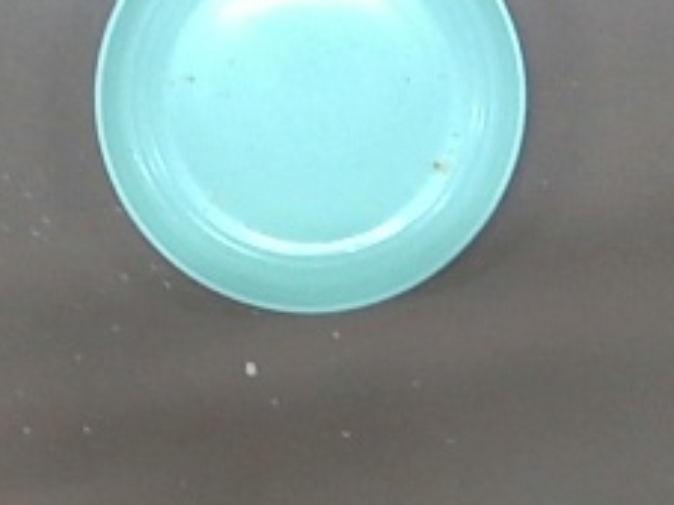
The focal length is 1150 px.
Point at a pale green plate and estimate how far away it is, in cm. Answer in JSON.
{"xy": [313, 81], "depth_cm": 54.1}
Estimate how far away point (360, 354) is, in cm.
56.3
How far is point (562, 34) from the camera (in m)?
0.54
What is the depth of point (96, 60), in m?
0.55
